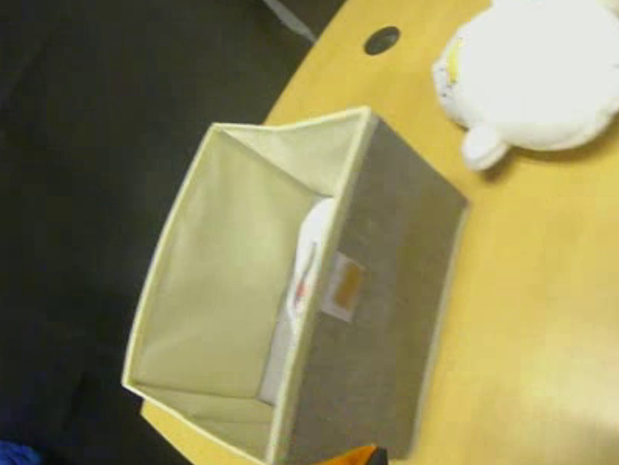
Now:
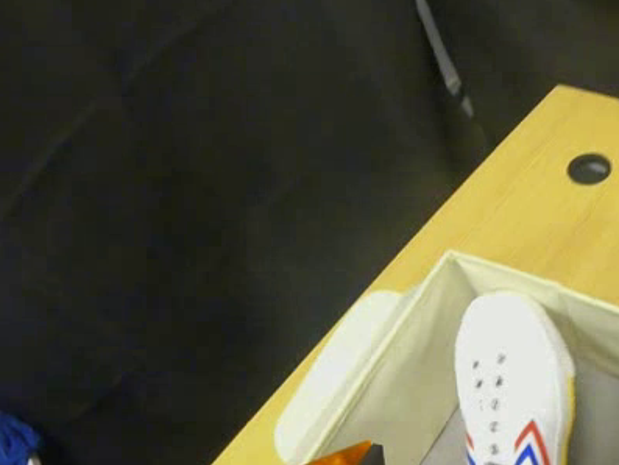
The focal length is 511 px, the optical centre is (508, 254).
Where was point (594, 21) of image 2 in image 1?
out of view
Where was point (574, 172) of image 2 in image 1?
[369, 47]
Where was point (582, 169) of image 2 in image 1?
[376, 43]
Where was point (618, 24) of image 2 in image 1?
out of view
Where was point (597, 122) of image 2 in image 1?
[388, 3]
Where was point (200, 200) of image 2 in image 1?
[93, 187]
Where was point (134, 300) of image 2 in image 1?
[69, 292]
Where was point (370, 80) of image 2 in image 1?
[204, 40]
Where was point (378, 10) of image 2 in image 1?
out of view
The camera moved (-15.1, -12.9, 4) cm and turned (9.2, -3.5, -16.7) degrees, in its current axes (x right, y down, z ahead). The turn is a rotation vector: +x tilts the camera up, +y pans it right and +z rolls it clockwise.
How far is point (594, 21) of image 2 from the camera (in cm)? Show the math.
Match in image 1: out of view, so can't triangulate
Estimated depth: about 66.8 cm
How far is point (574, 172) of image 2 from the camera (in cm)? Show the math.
Match in image 1: (369, 47)
Lens distortion: too large to triangulate
Estimated depth: about 64.0 cm
